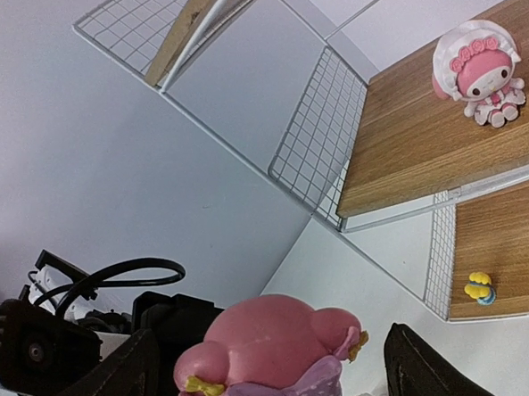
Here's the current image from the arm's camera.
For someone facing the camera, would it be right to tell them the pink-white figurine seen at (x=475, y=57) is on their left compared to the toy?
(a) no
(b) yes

b

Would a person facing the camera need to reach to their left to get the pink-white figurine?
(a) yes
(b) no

a

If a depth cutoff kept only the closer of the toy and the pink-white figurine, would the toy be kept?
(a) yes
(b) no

a

